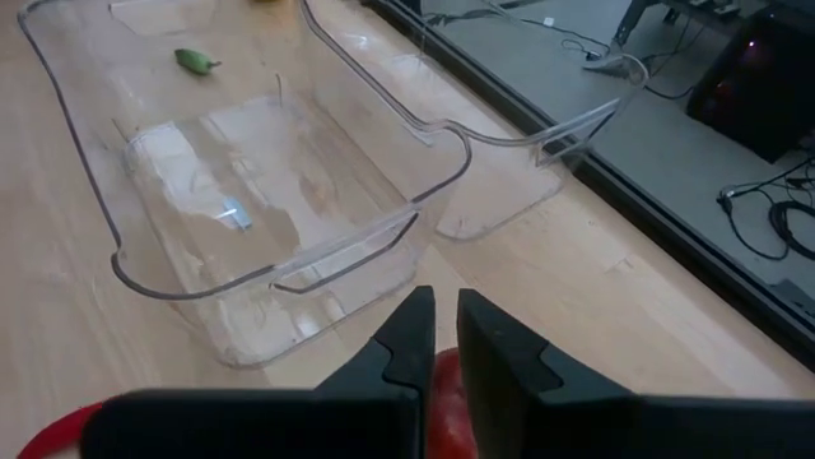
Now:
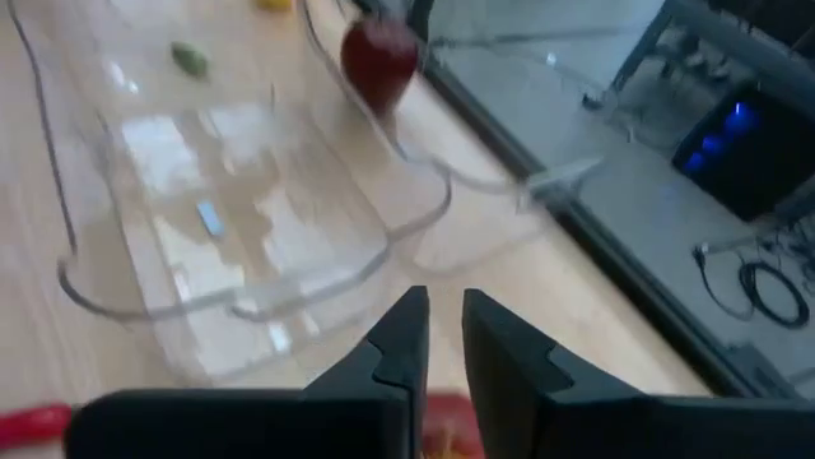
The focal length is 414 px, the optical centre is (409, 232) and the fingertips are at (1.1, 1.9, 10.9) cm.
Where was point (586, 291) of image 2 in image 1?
[615, 241]
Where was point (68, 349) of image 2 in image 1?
[125, 348]
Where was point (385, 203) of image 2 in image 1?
[402, 175]
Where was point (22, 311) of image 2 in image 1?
[79, 316]
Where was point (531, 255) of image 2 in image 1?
[554, 210]
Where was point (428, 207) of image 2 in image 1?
[449, 170]
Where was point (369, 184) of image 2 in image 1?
[383, 158]
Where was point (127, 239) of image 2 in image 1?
[164, 241]
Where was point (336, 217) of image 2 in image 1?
[356, 195]
